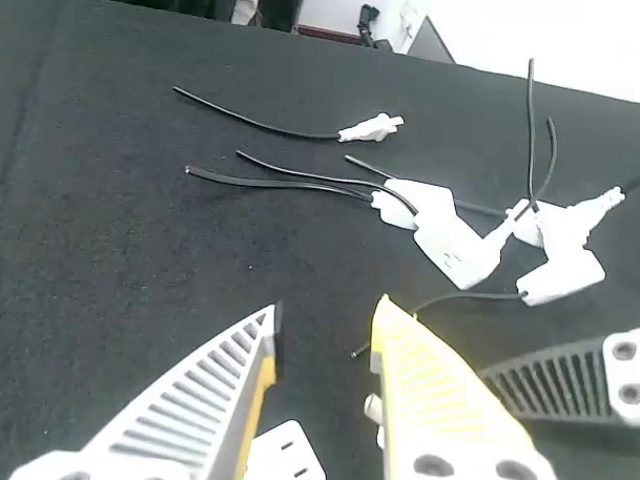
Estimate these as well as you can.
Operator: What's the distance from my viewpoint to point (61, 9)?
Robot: Roughly 36.4cm.
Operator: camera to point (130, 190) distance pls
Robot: About 28.6cm.
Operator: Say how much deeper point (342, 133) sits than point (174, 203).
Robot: Close to 7.9cm.
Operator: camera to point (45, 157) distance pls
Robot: Its depth is about 28.2cm.
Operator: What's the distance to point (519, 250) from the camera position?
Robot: Point (519, 250) sits about 35.9cm away.
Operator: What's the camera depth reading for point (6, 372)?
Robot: About 20.9cm from the camera.
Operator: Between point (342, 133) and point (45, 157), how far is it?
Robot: 20.4cm or so.
